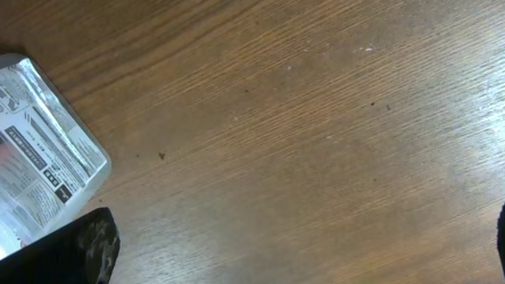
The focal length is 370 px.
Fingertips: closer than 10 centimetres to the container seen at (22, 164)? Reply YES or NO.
NO
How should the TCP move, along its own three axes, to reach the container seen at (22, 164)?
left 15.8 centimetres; down 5.4 centimetres; forward 10.3 centimetres
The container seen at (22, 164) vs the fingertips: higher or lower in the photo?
higher
